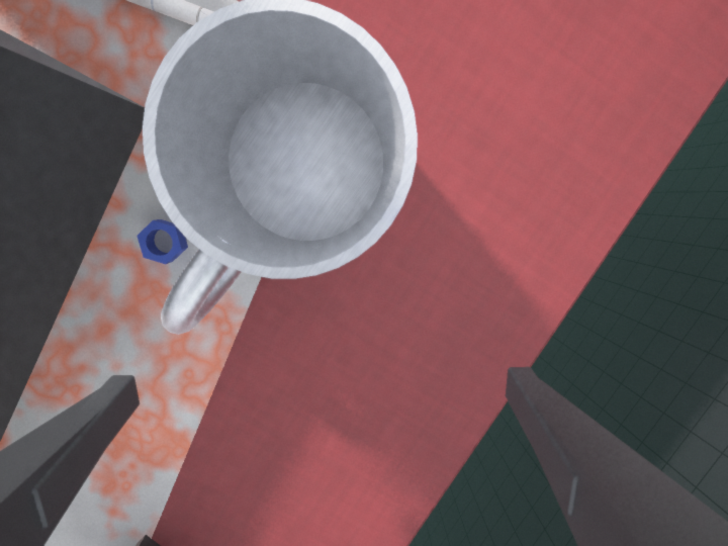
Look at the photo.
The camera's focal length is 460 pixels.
Q: What's the depth to the point at (448, 532)? In cm, please. Number only.
A: 62.4
Q: What distance is there between the nut at pixel (151, 246) and the mug at pixel (275, 147)? In cm, please. Number only.
A: 6.6
Q: depth from camera for the mug at pixel (275, 147)
In cm, please. Number only.
A: 18.8
